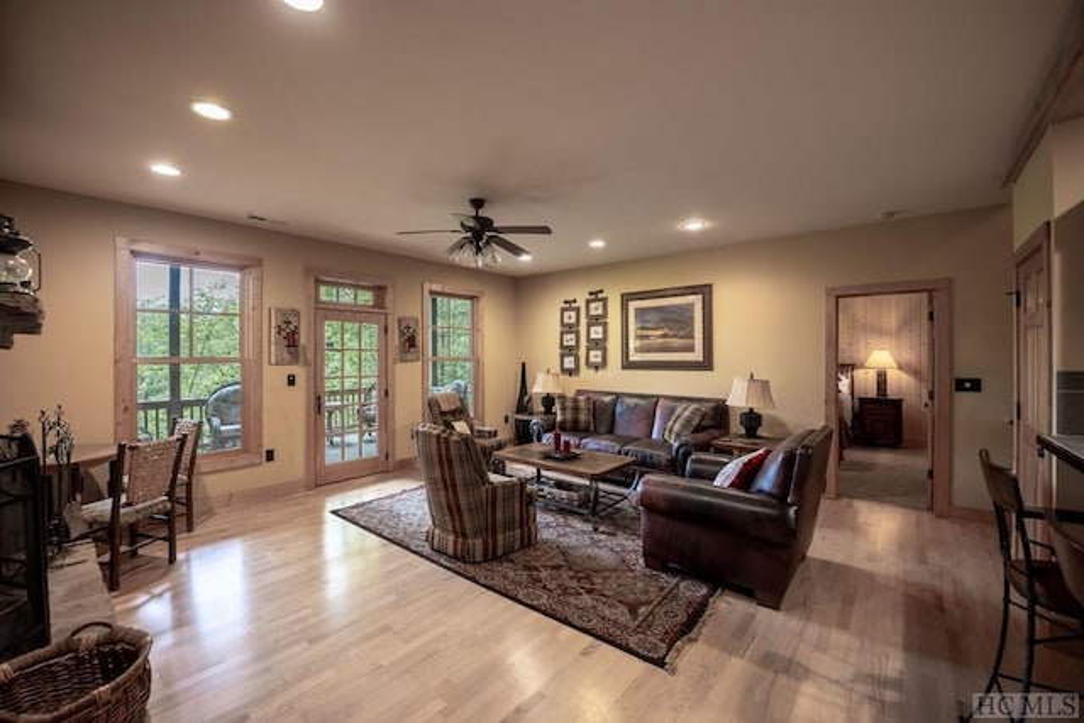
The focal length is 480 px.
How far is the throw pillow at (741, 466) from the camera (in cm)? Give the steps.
Endpoints: (713, 484), (770, 450)
Real span ≈ 39.6 cm
Span in pixels = √((770 - 713)² + (484 - 450)²) = 66 px
Distance = focal length · real span / span in pixels = 480 · 39.6 / 66 = 288.0 cm
